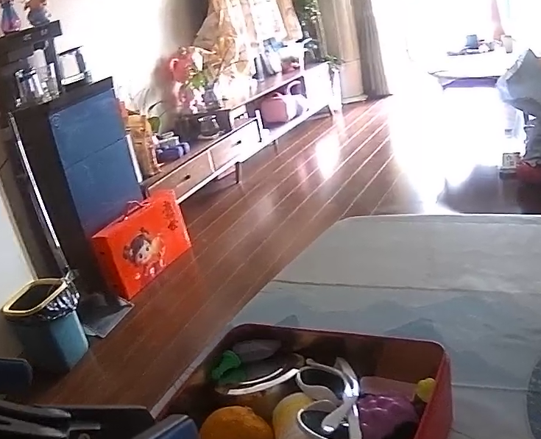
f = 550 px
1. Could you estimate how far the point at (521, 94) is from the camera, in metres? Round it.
2.29
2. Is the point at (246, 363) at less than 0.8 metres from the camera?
yes
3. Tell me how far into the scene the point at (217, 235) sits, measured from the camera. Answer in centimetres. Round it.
276
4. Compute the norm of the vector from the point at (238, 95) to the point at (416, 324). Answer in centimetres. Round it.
325
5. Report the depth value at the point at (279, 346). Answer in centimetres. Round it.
44
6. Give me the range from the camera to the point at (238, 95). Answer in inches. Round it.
141
